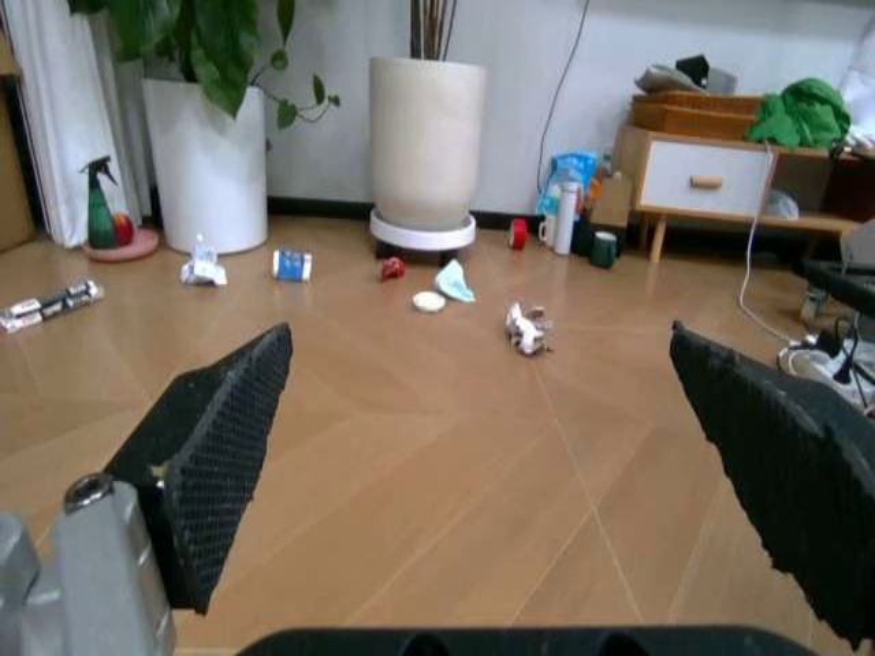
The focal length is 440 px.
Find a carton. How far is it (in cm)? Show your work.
Pixel: (289, 263)
Endpoints: (272, 265), (311, 265)
Span in pixels = 311 − 272 = 39 px
Real span ≈ 11.5 cm
Distance = focal length × real span ÷ span in pixels = 440 × 11.5 ÷ 39 = 129.7 cm
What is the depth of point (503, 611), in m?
0.558
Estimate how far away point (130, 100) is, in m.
1.544
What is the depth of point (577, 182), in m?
1.694
